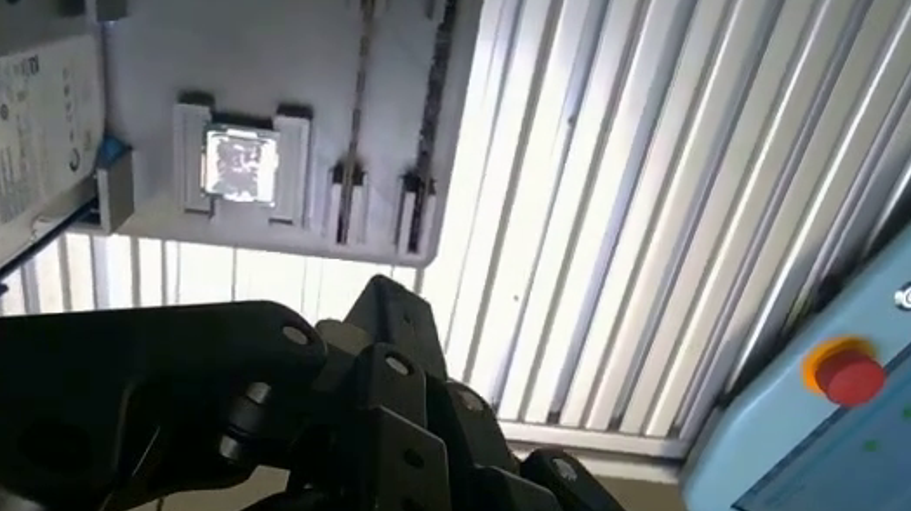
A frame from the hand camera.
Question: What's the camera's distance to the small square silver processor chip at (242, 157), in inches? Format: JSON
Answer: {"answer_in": 13.0}

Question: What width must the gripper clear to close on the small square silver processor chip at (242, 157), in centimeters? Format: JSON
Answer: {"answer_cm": 3.6}

